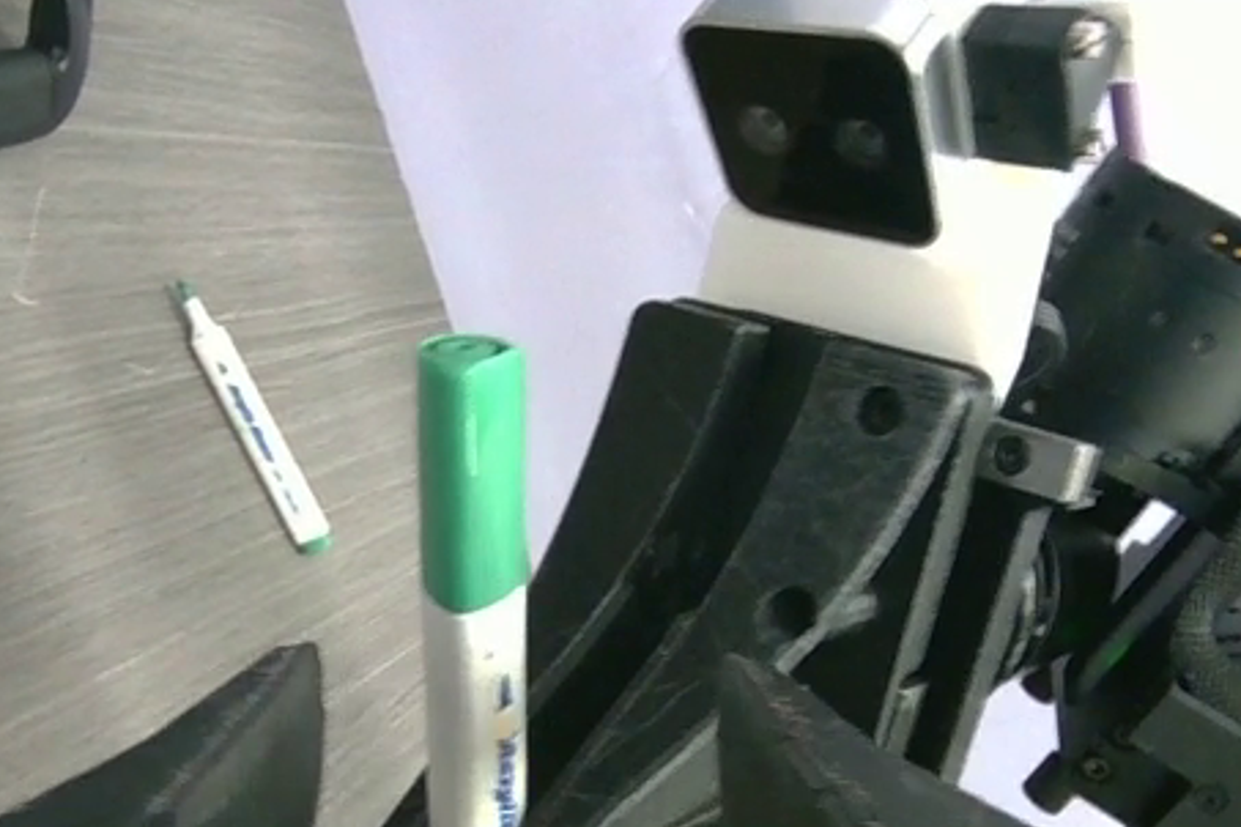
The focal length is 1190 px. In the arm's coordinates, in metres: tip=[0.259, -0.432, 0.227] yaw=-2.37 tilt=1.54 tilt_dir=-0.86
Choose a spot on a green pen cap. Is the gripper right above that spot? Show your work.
Green pen cap: pixel (467, 368)
Spot straight below the gripper: (516, 688)
Error right in the picture ~ -0.037 m
Error up in the picture ~ 0.018 m
Picture right, in the arm's axes = (cos(yaw), sin(yaw)) = (cos(-2.37), sin(-2.37)) = (-0.717, -0.697)
Picture up, in the arm's axes = (-sin(yaw), cos(yaw)) = (0.697, -0.717)
Move = error right * picture right + error up * picture up = -0.037 * (-0.717, -0.697) + 0.018 * (0.697, -0.717) = (0.039, 0.013) m
New position = tip + move = (0.259, -0.432) + (0.039, 0.013) = (0.298, -0.419) m
Length of the move = sqrt(0.039**2 + 0.013**2) = 0.041 m
Lined up (within 0.02 m)? 0.041 >= 0.02, so no
